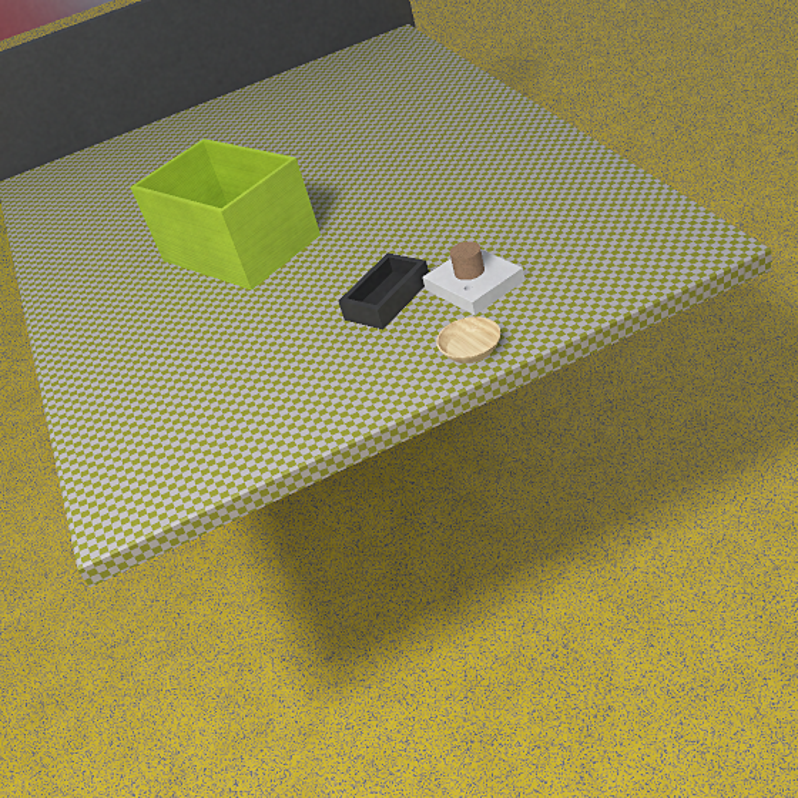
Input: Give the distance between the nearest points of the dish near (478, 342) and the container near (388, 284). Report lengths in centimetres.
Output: 7.9 cm
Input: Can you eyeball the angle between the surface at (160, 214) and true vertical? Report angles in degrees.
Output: 0°
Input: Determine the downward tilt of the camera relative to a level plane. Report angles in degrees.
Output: 40°
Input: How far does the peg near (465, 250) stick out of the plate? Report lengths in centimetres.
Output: 2.8 cm
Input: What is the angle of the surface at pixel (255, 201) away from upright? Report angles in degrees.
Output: 0°
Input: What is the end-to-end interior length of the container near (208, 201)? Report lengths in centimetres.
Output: 16.8 cm
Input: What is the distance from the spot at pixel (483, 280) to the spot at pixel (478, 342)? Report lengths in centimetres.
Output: 9.4 cm
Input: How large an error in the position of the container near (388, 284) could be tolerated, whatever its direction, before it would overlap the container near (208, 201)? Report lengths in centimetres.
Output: 14.9 cm
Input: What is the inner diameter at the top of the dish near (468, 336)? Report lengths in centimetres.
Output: 6.3 cm
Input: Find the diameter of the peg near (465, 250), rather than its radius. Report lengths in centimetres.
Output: 3.4 cm
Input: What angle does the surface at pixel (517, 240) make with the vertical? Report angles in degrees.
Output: 90°
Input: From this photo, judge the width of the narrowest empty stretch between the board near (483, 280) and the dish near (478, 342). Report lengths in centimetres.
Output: 2.5 cm
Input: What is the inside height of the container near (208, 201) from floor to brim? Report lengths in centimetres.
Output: 10.7 cm
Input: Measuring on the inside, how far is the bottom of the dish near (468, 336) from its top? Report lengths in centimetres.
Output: 1.2 cm
